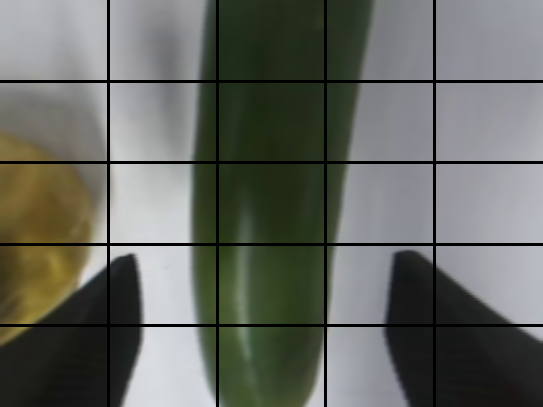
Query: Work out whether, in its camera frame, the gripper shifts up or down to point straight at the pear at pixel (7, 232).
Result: It has to go up to point at the pear at pixel (7, 232).
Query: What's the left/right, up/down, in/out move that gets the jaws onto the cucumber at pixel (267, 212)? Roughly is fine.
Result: Shift 0.00 m to the right, 0.01 m up and 0.02 m forward.
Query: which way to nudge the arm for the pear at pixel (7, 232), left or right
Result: Left for the pear at pixel (7, 232).
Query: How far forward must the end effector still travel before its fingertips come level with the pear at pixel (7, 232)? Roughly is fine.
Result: 0.01 m along the approach axis.
